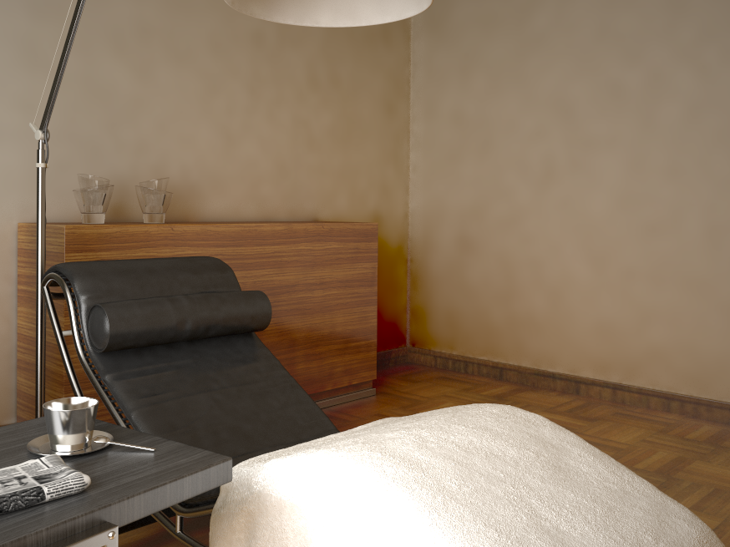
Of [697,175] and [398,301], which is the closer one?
[697,175]

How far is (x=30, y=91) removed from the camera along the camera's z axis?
9.47 feet

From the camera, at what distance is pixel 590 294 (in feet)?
12.8

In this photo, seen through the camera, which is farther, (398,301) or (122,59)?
(398,301)

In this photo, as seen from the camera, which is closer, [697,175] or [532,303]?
[697,175]

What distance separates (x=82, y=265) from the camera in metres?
2.13

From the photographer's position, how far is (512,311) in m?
4.23

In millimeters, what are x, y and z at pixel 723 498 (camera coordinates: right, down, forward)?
(1206, 755, 2585)

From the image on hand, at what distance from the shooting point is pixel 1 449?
1.35 metres

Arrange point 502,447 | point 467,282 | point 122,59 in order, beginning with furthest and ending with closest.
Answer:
point 467,282 → point 122,59 → point 502,447

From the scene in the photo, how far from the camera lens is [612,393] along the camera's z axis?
12.6ft

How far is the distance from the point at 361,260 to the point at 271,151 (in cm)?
74

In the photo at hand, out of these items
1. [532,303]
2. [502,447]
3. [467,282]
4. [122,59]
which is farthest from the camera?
[467,282]

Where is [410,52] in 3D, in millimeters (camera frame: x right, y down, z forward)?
(289, -1401, 4594)

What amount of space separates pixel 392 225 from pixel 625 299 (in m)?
1.45

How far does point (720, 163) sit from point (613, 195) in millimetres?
527

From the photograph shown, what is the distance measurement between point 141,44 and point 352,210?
1.57 m

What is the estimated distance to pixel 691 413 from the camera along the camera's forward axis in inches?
142

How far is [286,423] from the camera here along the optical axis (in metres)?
2.08

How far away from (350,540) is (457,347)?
3266 mm

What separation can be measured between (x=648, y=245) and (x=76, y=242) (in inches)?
104

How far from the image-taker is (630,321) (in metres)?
3.77

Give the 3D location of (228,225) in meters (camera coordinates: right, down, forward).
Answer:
(-0.58, -0.21, 3.12)
